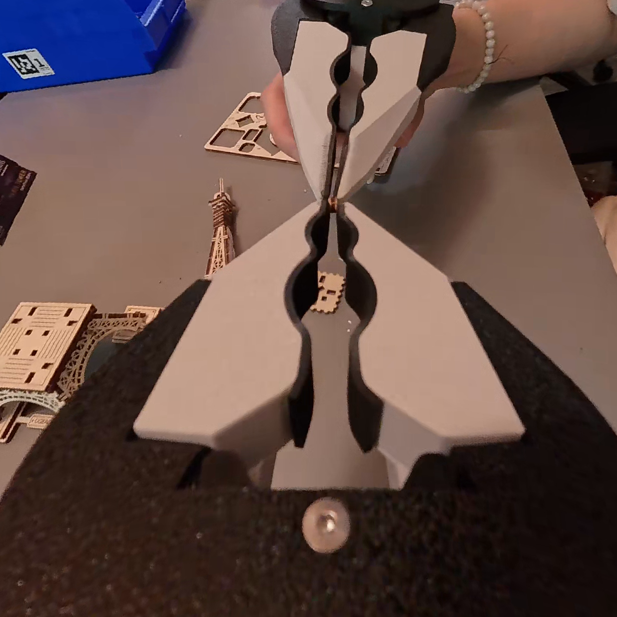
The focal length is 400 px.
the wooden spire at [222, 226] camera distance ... 28 cm
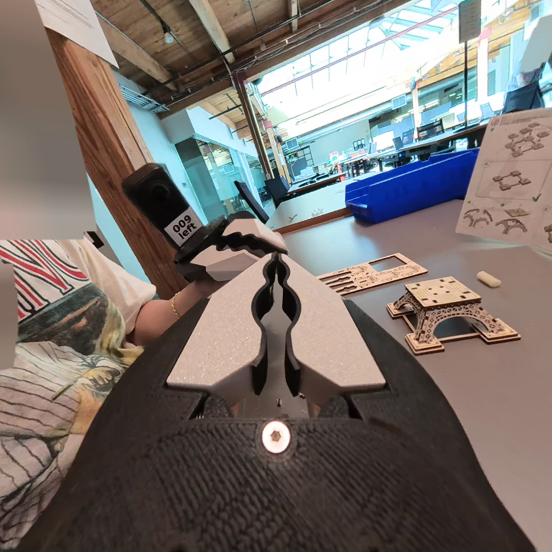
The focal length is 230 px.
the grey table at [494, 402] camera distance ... 16 cm
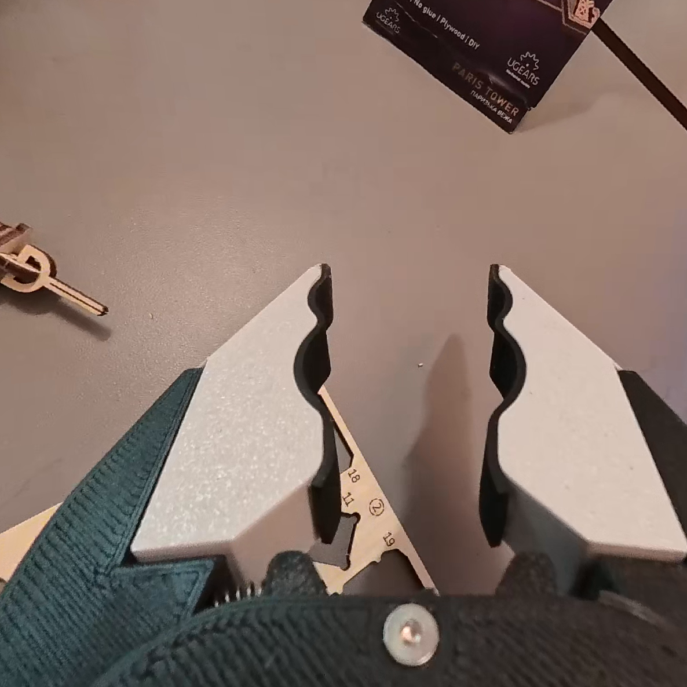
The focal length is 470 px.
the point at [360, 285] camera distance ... 17 cm
